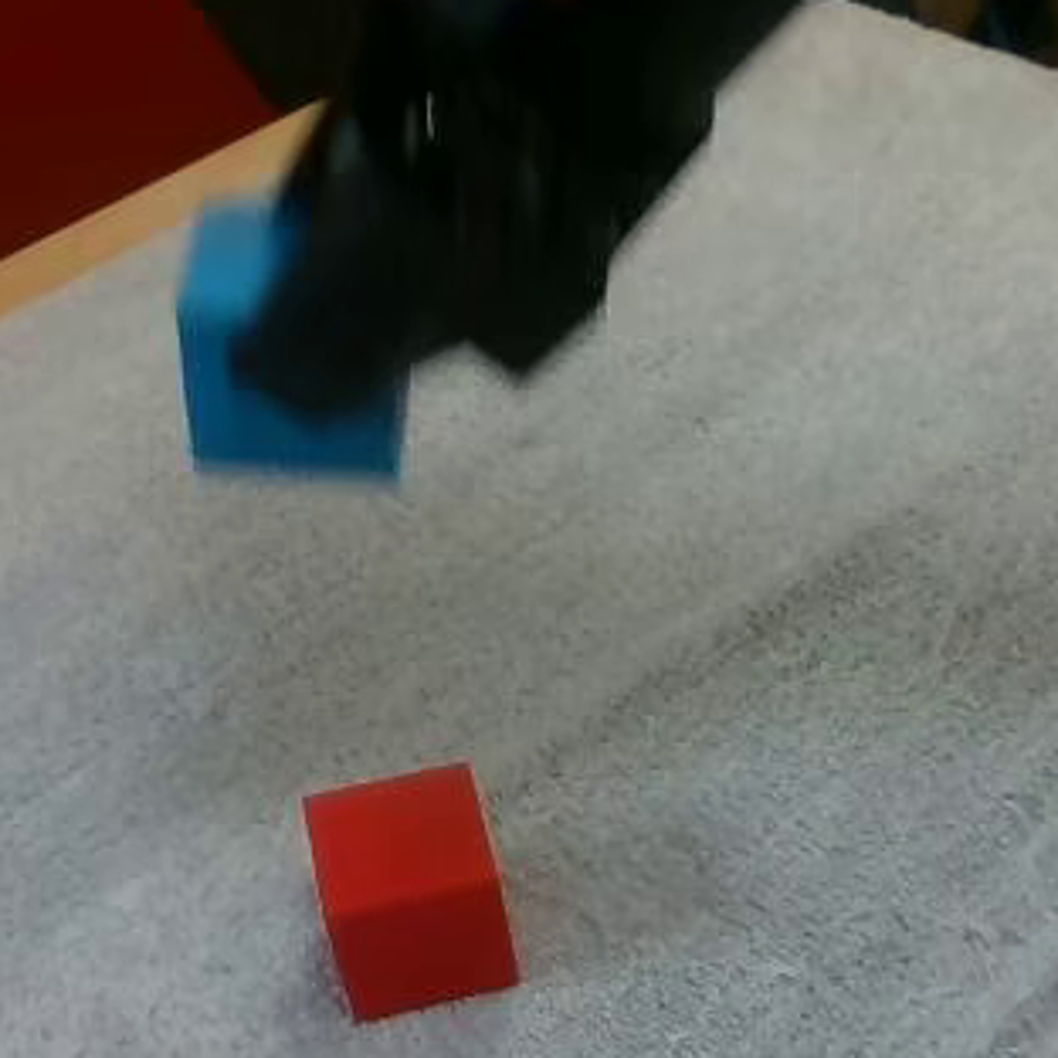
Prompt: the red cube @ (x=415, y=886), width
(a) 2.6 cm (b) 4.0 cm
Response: (b)

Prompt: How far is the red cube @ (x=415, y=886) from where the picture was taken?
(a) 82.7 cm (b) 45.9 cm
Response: (b)

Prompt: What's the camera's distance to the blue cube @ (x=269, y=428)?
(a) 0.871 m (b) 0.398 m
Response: (b)

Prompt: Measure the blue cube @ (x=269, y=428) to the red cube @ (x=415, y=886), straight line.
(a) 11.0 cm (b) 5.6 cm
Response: (a)

